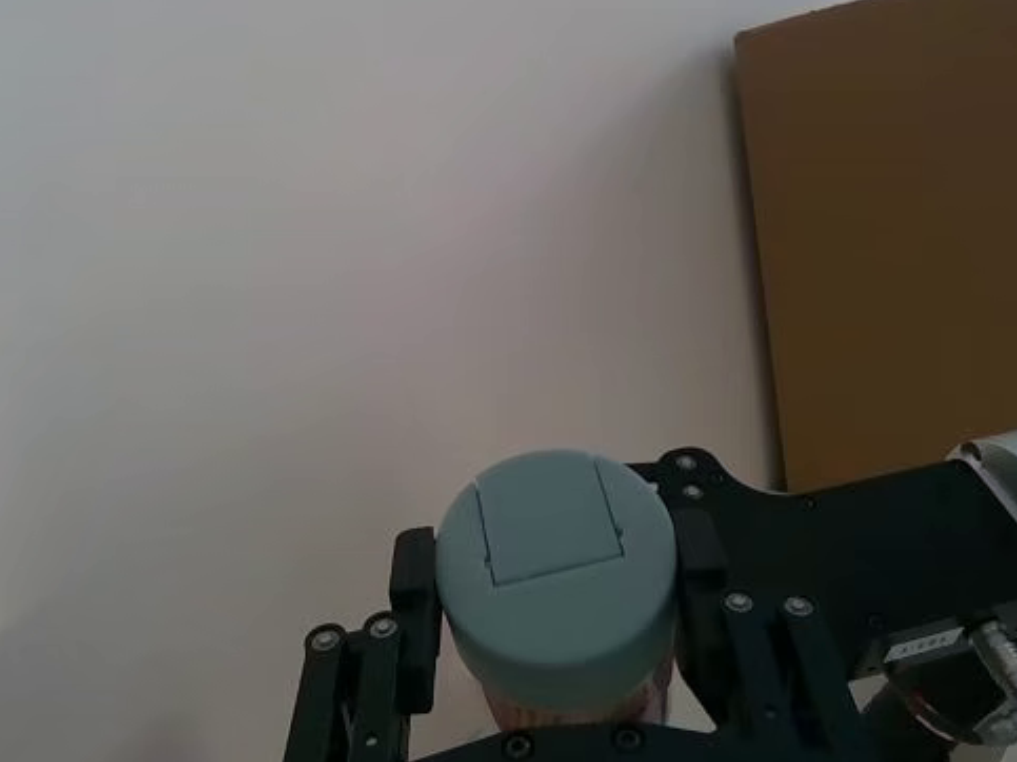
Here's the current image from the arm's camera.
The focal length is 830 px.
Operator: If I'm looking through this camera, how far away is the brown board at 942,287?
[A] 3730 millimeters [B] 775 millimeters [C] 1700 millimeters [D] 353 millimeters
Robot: [B]
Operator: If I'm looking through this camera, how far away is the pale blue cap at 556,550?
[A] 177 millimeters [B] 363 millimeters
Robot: [A]
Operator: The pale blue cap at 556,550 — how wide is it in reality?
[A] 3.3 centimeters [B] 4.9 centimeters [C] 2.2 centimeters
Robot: [B]
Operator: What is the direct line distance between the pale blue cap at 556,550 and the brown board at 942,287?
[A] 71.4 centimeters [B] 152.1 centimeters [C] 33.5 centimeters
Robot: [A]
